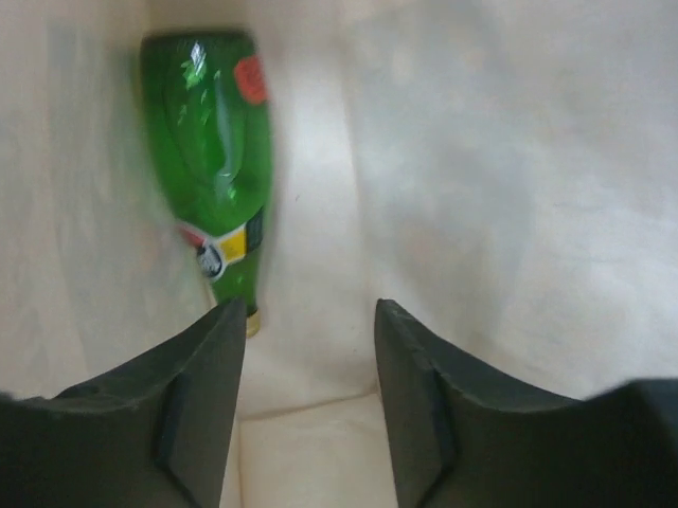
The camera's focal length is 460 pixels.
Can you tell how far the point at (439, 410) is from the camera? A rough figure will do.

8 cm.

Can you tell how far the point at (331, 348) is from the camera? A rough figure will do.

36 cm.

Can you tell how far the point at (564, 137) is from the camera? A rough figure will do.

32 cm.

